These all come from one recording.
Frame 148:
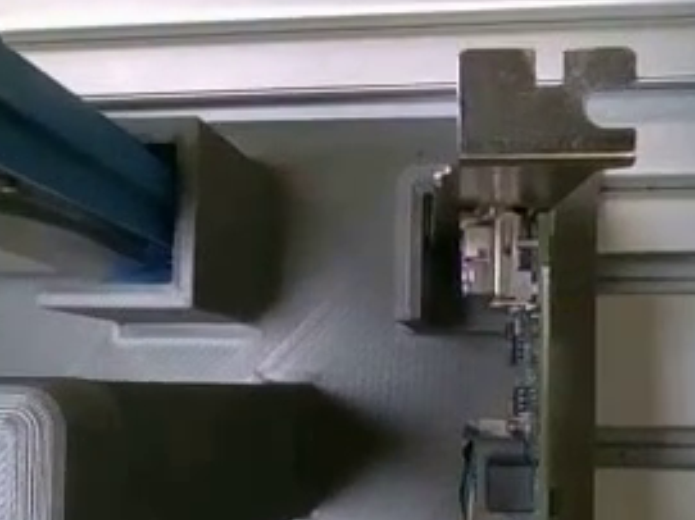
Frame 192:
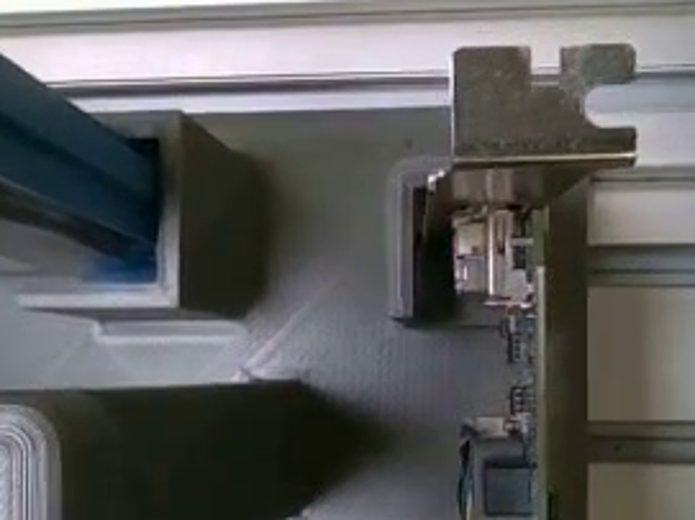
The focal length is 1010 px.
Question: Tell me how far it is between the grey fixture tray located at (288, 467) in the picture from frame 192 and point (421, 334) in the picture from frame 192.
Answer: Approximately 43 mm.

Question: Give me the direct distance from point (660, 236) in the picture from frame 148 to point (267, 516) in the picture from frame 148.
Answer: Approximately 109 mm.

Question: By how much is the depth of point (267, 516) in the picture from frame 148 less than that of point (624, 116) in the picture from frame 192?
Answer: 39 mm.

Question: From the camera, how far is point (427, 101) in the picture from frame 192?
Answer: Approximately 237 mm.

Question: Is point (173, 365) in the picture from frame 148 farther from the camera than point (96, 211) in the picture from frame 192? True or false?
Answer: True.

